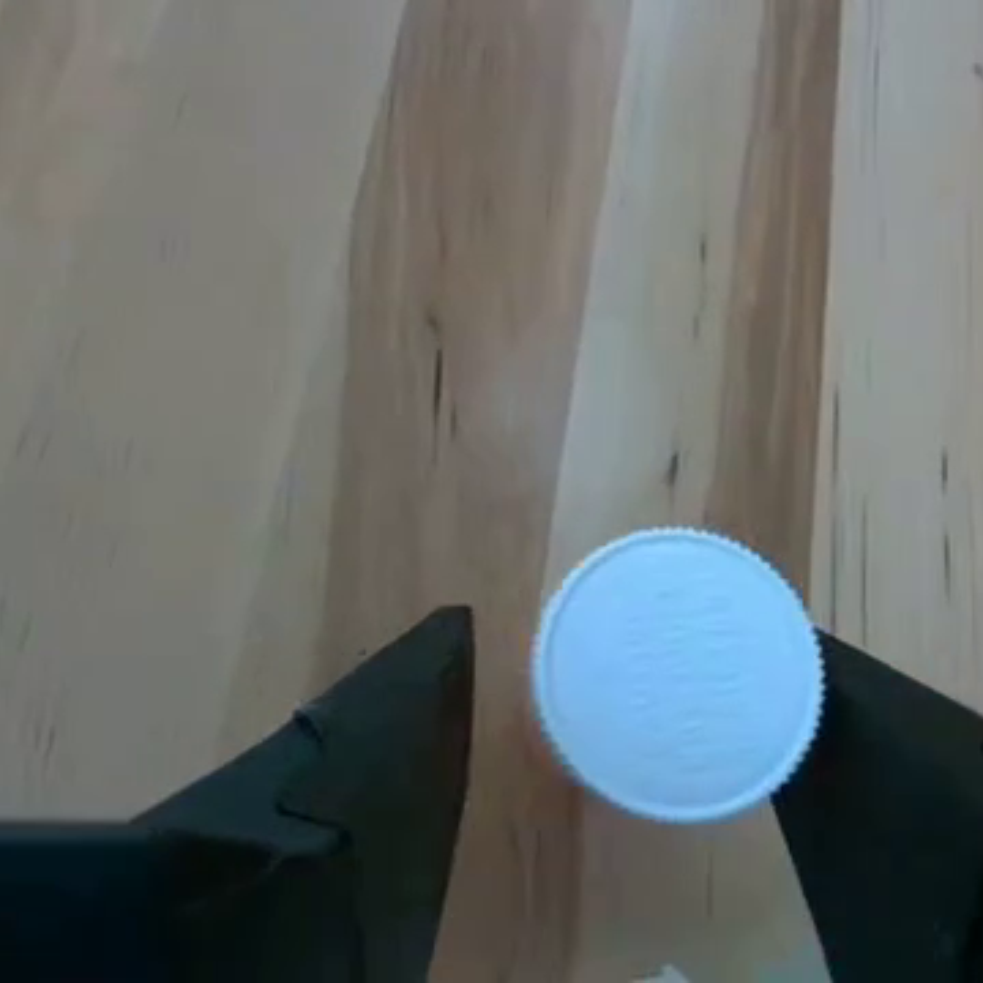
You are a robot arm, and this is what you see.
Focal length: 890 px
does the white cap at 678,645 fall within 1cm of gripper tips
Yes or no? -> No
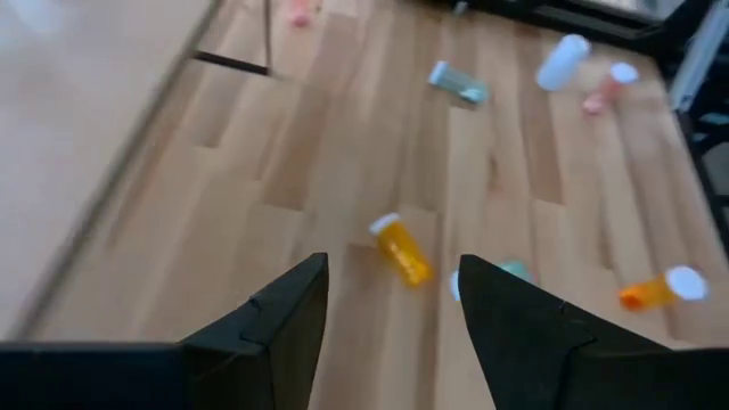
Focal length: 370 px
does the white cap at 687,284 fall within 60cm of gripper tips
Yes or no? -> Yes
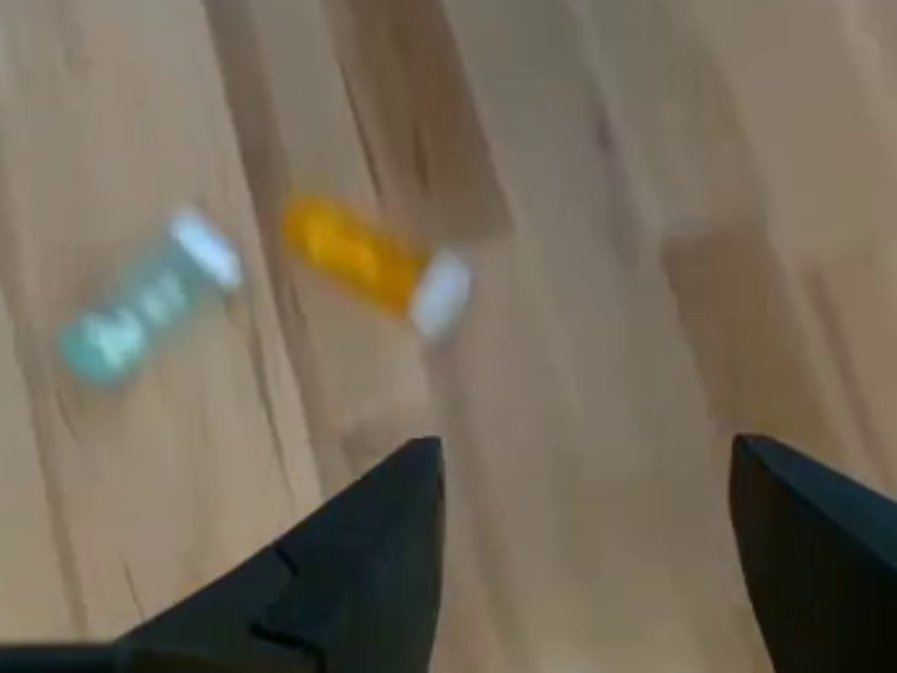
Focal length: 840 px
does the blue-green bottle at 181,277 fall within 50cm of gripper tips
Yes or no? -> Yes
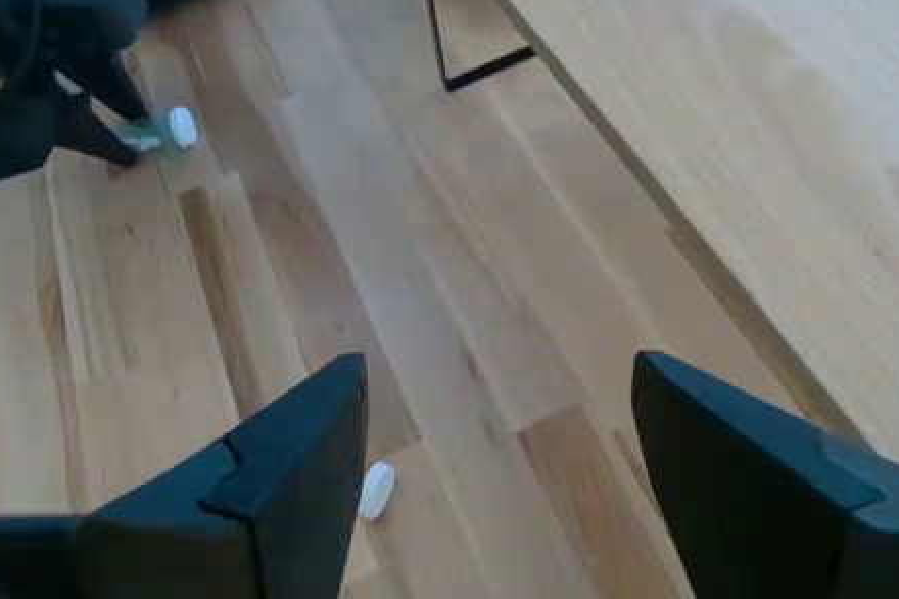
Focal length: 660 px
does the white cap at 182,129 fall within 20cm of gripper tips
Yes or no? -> No
